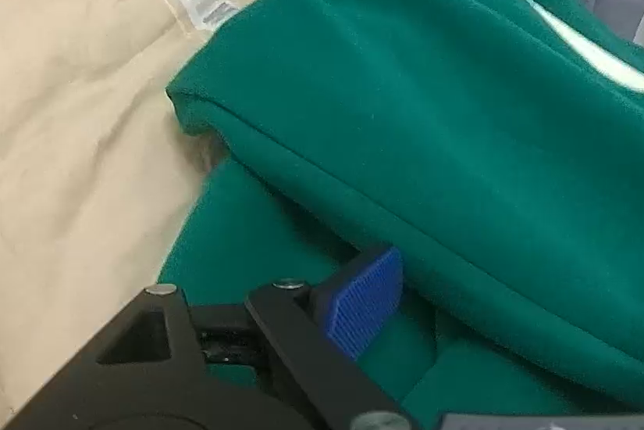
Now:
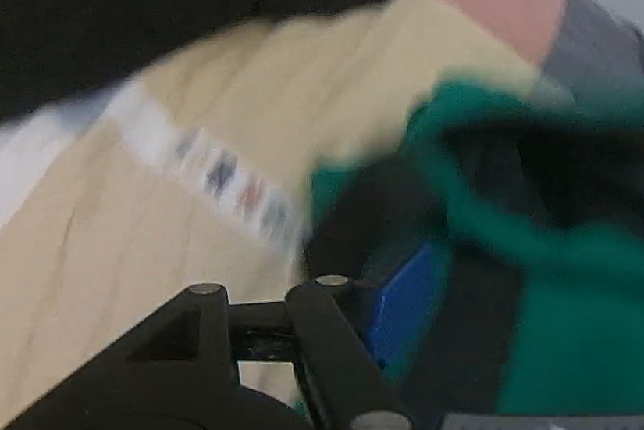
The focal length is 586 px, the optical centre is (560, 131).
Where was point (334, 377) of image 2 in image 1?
on the gripper
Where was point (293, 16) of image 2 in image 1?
out of view
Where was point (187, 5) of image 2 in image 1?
out of view
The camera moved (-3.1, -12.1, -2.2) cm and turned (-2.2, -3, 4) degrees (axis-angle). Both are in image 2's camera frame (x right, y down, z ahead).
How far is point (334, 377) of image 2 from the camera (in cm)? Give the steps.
Match in image 1: it moves with the camera, so can't triangulate
Depth by eye ≈ 7.0 cm
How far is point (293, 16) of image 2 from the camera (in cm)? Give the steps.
Match in image 1: out of view, so can't triangulate
Depth by eye ≈ 39.6 cm
